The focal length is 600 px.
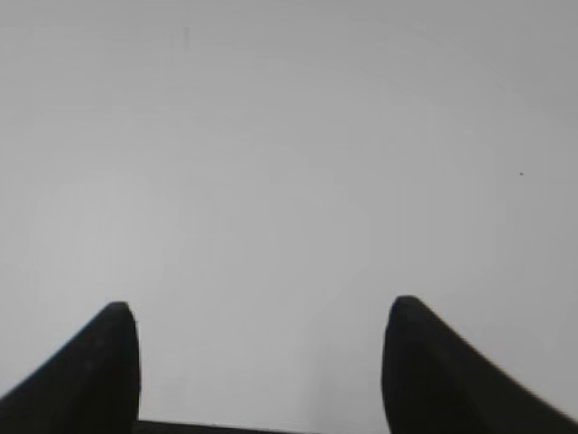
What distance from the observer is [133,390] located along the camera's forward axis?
0.366ft

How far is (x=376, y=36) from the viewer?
0.389 meters

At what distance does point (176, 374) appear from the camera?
0.981 ft

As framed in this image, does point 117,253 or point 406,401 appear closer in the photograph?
point 406,401

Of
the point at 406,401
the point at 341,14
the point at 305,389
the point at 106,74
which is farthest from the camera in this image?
the point at 341,14

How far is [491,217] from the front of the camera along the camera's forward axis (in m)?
0.347

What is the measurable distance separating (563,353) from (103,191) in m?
0.261

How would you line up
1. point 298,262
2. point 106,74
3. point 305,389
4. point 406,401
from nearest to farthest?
point 406,401 → point 305,389 → point 298,262 → point 106,74

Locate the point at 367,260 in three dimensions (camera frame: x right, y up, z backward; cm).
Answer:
(4.3, -2.4, -33.1)

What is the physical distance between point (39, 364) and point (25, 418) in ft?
0.789

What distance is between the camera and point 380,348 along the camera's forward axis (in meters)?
0.313

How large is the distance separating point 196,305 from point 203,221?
0.047 meters

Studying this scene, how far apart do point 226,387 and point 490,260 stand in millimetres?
159

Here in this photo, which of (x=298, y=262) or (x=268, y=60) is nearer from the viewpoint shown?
(x=298, y=262)

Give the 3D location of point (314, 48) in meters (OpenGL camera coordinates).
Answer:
(0.016, 0.106, -0.381)

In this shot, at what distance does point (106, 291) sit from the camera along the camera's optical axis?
31.2 cm

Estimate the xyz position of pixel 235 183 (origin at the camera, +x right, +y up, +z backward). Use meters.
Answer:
(-0.030, 0.019, -0.341)

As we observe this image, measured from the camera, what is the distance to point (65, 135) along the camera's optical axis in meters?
0.344

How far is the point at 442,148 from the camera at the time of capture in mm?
361

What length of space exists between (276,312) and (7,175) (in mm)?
167

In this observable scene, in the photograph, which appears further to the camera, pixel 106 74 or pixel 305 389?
pixel 106 74

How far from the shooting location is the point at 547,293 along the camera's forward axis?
0.332 metres

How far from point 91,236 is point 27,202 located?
41mm
